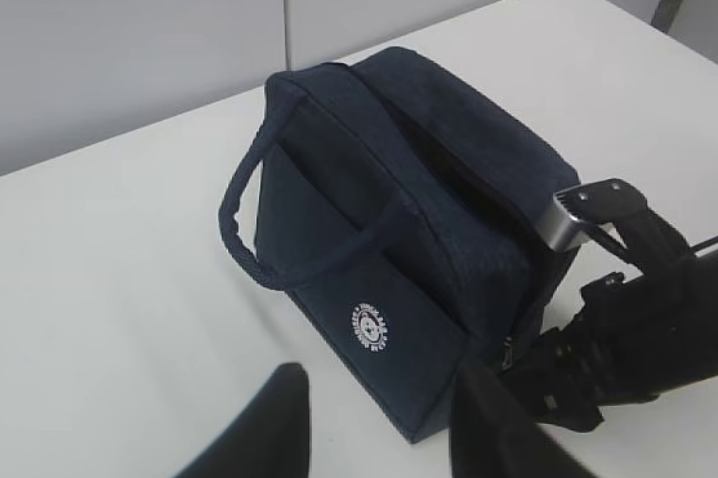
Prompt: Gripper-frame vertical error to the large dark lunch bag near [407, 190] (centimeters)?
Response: down 2.0

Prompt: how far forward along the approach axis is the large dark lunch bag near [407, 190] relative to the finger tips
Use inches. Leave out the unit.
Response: 8.9

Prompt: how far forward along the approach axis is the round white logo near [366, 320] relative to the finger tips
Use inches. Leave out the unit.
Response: 10.8

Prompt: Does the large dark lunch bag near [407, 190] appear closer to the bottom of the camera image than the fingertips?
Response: no

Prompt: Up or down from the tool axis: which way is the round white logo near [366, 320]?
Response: down

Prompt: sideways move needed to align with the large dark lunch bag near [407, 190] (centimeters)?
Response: right 1.7

